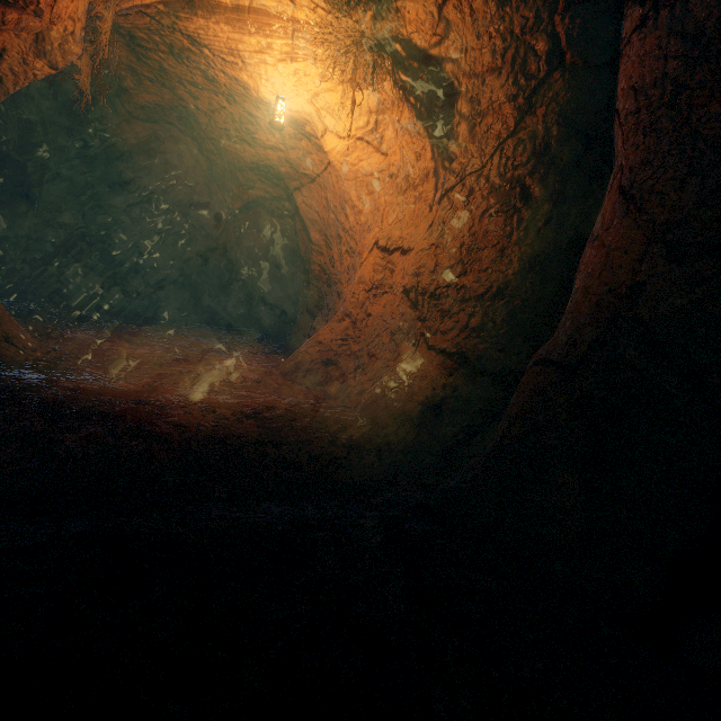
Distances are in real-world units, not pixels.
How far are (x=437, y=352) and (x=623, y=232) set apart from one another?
186 cm

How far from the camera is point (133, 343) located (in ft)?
19.8

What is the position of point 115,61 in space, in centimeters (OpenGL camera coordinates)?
(-327, 399, -481)

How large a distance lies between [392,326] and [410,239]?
1.27 metres

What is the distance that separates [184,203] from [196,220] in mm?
463

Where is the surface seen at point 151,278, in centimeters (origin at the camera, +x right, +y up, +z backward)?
(-543, 212, -938)

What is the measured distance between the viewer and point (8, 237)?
801 centimetres

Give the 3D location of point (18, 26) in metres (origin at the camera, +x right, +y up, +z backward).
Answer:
(-3.37, 3.29, -3.55)

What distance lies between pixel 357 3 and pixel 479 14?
5.64 feet

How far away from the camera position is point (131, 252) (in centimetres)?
915

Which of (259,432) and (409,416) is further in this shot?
(409,416)

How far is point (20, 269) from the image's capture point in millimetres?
8031

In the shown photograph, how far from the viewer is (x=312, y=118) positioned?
20.3 feet

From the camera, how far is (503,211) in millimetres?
3652

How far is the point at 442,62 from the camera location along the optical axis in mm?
4191

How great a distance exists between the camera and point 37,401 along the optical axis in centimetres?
276

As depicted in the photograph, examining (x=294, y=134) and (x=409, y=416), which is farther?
(x=294, y=134)

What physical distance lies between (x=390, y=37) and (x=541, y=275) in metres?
3.65

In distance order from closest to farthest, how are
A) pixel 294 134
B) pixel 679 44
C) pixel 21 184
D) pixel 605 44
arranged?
pixel 679 44, pixel 605 44, pixel 294 134, pixel 21 184

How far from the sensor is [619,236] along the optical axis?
2.68m

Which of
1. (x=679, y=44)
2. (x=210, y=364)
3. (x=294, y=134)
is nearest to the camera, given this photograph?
(x=679, y=44)

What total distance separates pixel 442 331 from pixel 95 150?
9.31 metres

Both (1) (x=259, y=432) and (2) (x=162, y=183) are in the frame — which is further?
(2) (x=162, y=183)
